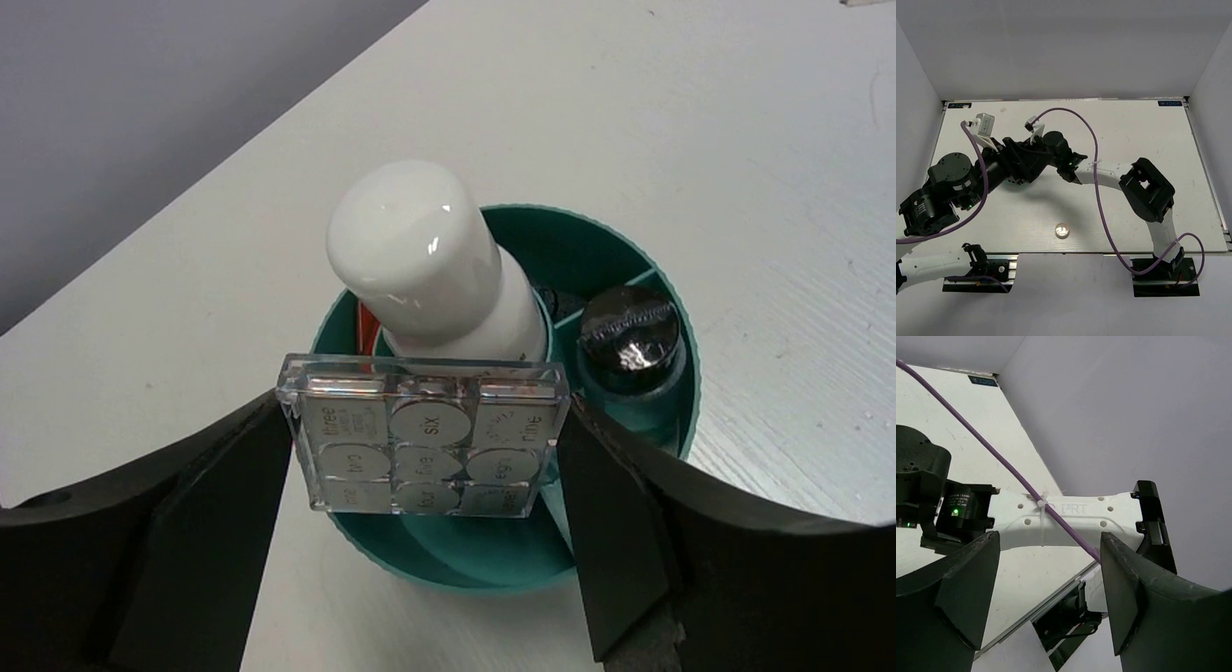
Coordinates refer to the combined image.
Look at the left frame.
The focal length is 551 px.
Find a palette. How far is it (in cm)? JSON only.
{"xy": [425, 445], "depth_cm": 14.4}
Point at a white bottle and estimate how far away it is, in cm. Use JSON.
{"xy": [420, 259], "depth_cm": 11.3}
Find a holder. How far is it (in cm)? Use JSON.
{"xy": [661, 283], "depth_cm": 17.6}
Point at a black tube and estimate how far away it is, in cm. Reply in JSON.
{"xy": [630, 336], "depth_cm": 16.4}
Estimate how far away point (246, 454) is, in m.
0.114
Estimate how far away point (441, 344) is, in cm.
13.9
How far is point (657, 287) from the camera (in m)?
0.177
